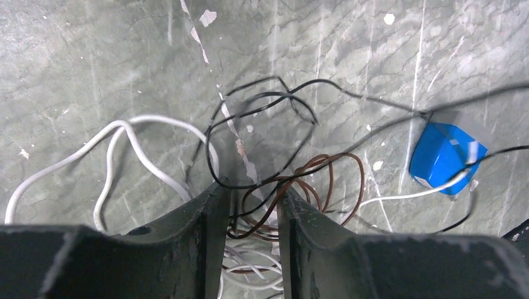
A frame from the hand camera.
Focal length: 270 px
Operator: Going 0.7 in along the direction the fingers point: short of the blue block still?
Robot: Yes
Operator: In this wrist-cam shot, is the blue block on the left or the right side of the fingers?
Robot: Right
